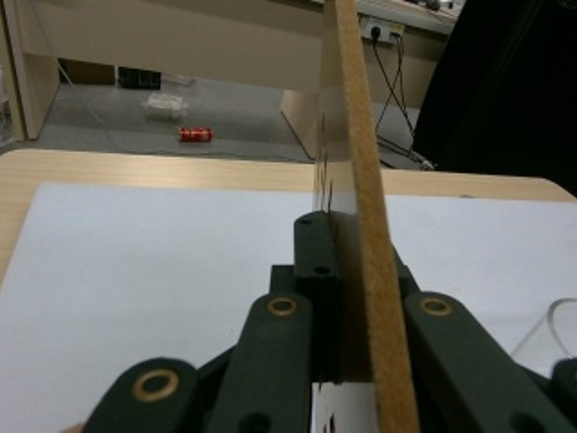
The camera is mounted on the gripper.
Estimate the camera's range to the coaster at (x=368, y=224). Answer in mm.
About 65 mm.

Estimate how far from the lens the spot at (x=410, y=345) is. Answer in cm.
About 6.5 cm.

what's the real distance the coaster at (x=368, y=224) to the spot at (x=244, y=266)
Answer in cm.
About 25.0 cm.

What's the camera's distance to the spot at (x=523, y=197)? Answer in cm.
About 58.3 cm.

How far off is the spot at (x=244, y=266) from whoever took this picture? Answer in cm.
About 30.8 cm.

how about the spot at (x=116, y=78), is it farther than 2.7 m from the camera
Nope.

